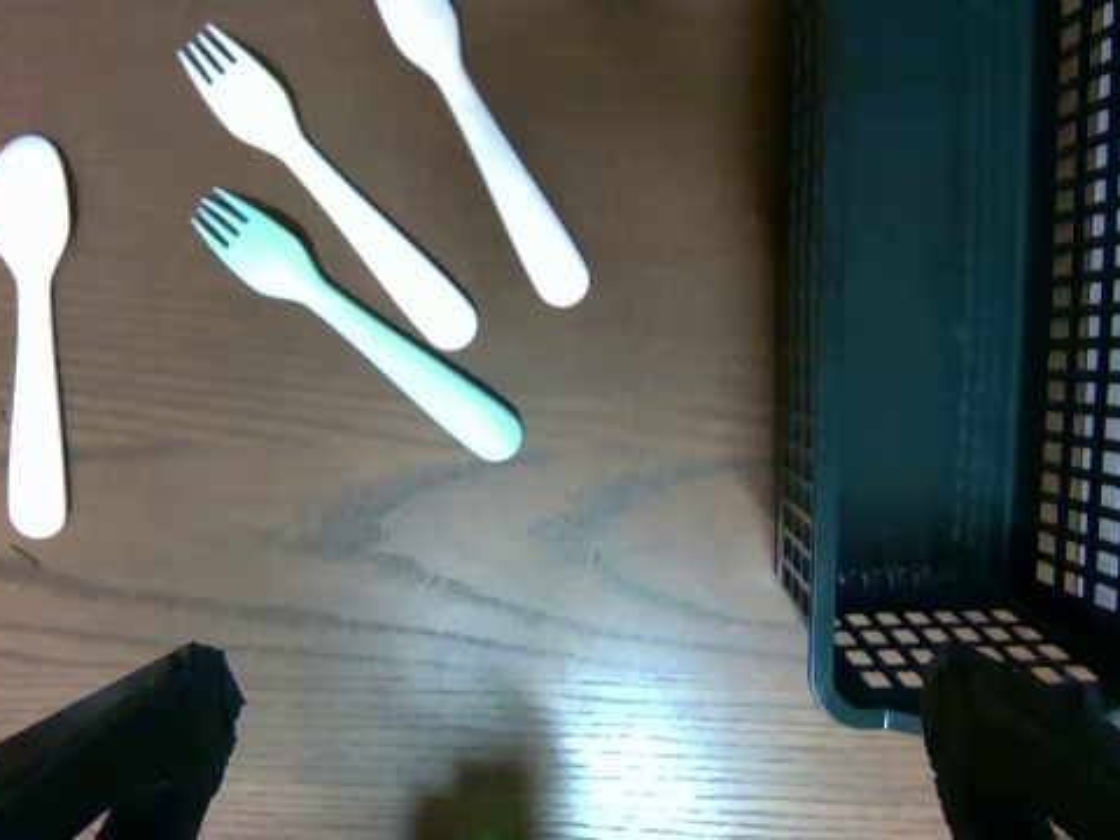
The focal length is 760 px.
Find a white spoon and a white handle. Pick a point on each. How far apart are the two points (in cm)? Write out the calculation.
White spoon: at (22, 199), depth ≈ 29.6 cm
White handle: at (38, 465), depth ≈ 30.8 cm
Offset in the image plane ≈ 10.6 cm
Depth offset = 30.8 - 29.6 = 1.2 cm
Total distance = √(offset in the image plane² + depth offset²) = √(10.6² + 1.2²) = 10.7 cm
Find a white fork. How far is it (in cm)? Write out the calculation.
Position in the image: (241, 89)
Opposite edges: (192, 41), (471, 336)
Size in pixels = √((471 - 192)² + (336 - 41)²) = 406 px
Real size ≈ 15.9 cm
Distance from the camera = focal length × real size / size in pixels = 760 × 15.9 / 406 = 29.8 cm
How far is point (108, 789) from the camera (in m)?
0.07
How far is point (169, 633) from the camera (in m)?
0.32
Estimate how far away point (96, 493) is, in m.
0.31
